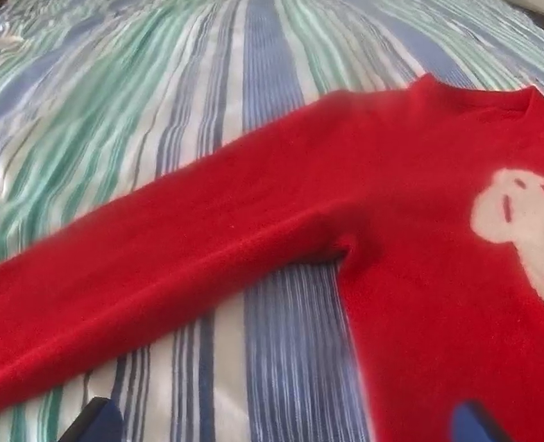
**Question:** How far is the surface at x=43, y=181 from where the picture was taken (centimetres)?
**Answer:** 25.2 cm.

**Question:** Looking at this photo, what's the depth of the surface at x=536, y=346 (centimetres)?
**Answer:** 16.2 cm.

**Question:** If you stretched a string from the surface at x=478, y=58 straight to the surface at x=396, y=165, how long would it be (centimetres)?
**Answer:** 32.2 cm.

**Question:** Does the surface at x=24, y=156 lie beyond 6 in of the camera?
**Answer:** Yes.

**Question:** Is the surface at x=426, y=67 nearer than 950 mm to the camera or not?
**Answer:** Yes.

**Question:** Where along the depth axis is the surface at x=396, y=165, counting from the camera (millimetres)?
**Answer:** 261 mm.

